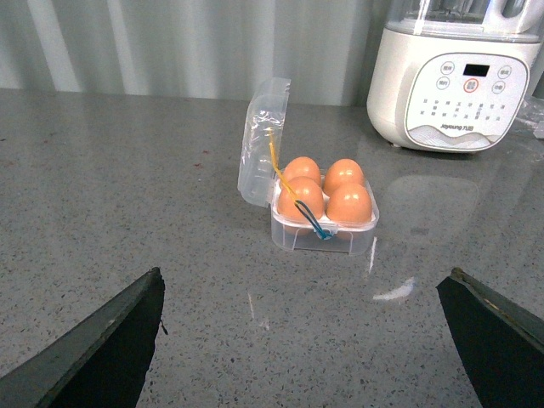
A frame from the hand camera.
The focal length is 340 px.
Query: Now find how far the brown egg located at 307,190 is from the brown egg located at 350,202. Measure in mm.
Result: That's roughly 39 mm.
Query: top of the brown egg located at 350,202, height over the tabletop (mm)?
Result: It reaches 57 mm.
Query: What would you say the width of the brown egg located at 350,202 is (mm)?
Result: That'd be about 38 mm.
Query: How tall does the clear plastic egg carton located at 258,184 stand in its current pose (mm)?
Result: It stands 136 mm high.
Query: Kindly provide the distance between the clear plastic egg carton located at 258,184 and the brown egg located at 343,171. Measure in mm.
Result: Somewhere around 97 mm.
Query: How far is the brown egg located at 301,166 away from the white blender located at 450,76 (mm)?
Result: That's roughly 267 mm.
